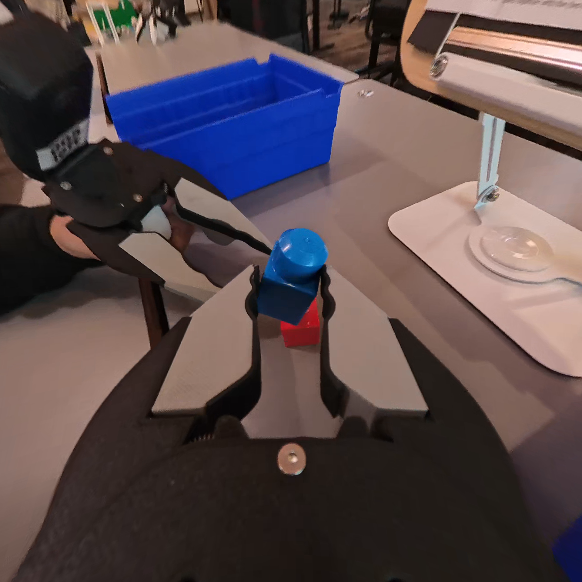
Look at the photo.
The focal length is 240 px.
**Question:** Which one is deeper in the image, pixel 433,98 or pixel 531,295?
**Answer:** Pixel 433,98.

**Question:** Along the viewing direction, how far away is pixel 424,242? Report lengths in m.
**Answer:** About 0.278m.

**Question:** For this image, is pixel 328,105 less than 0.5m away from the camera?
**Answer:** Yep.

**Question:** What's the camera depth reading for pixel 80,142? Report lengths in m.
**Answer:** About 0.168m.

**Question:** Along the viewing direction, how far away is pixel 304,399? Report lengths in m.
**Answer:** About 0.197m.

